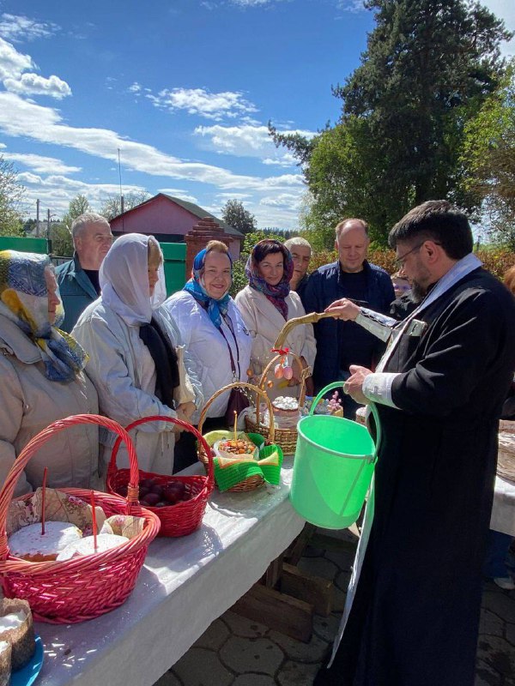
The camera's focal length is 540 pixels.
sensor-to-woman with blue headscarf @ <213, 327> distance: 2.3 m.
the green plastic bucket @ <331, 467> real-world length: 0.4 m.
